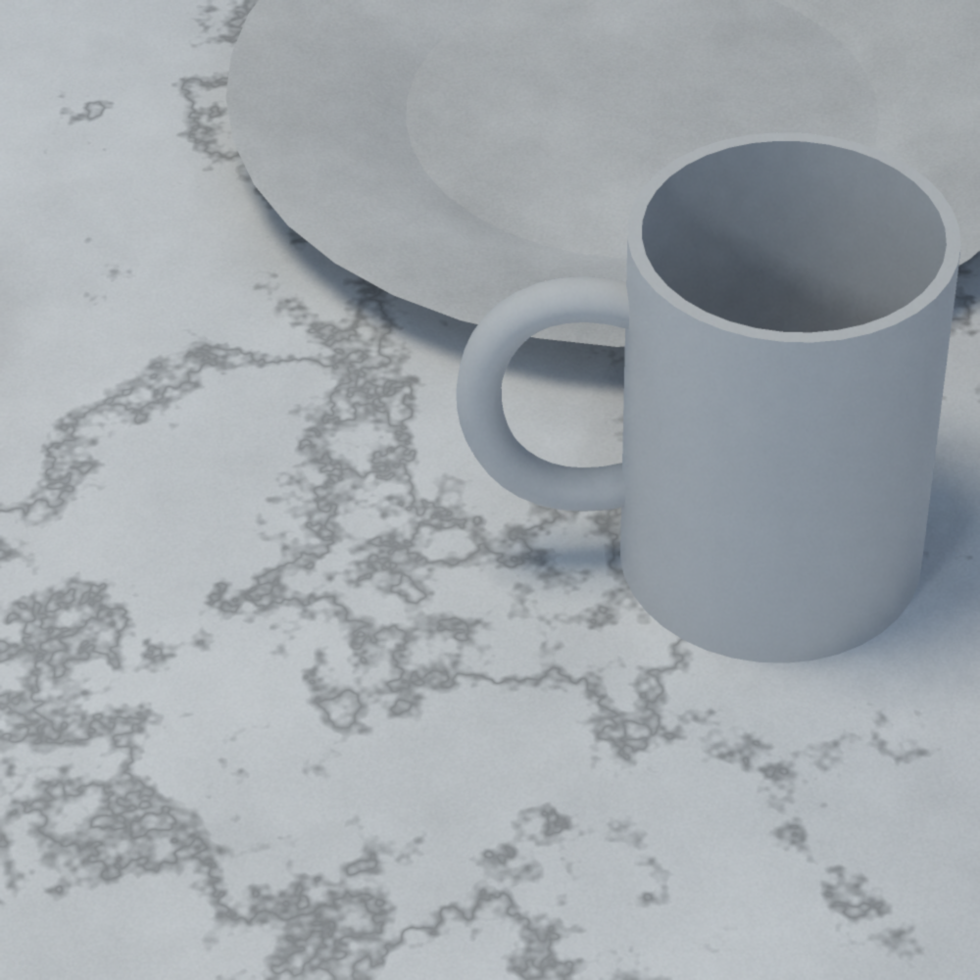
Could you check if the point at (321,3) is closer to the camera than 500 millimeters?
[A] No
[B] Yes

A

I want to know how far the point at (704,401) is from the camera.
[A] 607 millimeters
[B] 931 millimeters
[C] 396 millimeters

A

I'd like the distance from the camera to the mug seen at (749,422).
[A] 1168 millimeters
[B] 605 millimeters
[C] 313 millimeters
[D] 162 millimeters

B

